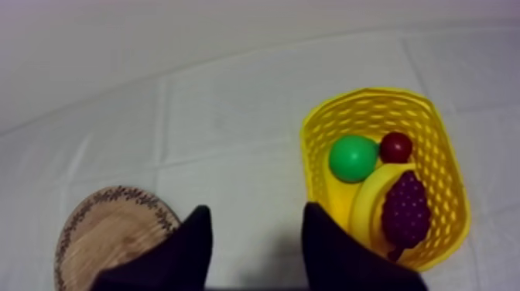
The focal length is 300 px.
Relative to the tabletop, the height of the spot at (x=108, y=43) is 11.4 centimetres.
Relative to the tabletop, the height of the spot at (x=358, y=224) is 3.0 centimetres.
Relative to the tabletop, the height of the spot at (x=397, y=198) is 4.4 centimetres.
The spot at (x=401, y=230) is 5.9 centimetres above the tabletop.
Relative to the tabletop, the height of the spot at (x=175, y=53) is 3.7 centimetres.
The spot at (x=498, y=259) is 0.0 centimetres above the tabletop.
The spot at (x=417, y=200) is 4.5 centimetres above the tabletop.
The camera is 41.0 centimetres above the tabletop.
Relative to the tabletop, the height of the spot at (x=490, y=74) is 0.0 centimetres.
